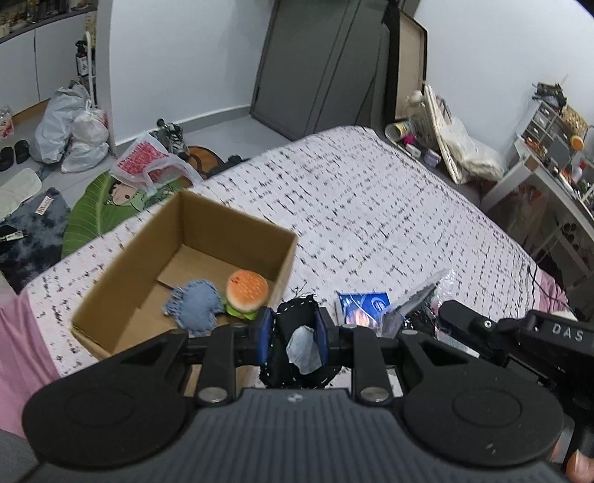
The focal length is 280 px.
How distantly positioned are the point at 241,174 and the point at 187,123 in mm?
1112

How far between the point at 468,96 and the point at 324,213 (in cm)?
94.4

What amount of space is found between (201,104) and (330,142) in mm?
1048

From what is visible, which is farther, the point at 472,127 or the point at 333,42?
the point at 333,42

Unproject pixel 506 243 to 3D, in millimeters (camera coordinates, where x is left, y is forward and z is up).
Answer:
(-544, 555, 10)

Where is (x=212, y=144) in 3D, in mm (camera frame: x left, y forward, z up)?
(431, 1350, 545)

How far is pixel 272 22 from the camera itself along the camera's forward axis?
1.19m

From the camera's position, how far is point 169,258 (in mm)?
331

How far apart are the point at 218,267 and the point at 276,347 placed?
0.797 feet

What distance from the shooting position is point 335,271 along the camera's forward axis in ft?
1.28

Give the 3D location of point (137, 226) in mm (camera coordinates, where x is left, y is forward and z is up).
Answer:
(226, 352, 30)

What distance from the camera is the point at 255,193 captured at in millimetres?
459

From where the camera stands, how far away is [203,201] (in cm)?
30.0

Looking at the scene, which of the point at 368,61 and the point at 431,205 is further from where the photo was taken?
the point at 368,61

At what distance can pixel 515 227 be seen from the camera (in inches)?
32.11

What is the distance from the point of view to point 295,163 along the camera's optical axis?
1.777 feet

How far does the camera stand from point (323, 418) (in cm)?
5.2

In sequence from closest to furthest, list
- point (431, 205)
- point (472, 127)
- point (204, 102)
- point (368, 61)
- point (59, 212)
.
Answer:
point (431, 205) → point (59, 212) → point (472, 127) → point (368, 61) → point (204, 102)

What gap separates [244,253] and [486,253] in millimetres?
521

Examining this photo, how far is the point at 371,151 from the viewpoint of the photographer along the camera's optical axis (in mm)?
668

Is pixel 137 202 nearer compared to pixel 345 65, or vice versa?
pixel 137 202

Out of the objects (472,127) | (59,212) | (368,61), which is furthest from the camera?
(368,61)

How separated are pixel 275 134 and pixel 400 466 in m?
1.70
